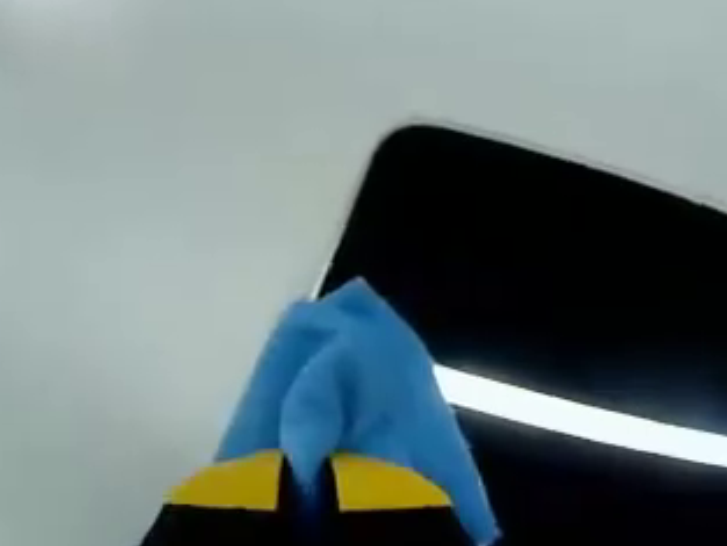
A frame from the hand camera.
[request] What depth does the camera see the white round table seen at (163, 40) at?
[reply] roughly 22.2 cm
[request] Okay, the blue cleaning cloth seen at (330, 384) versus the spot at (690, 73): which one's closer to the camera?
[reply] the blue cleaning cloth seen at (330, 384)
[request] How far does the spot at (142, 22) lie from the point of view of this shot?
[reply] roughly 23.3 cm
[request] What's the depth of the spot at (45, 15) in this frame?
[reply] roughly 25.9 cm
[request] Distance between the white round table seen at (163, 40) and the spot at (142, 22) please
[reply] roughly 3.0 cm
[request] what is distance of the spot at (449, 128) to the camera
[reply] roughly 17.6 cm
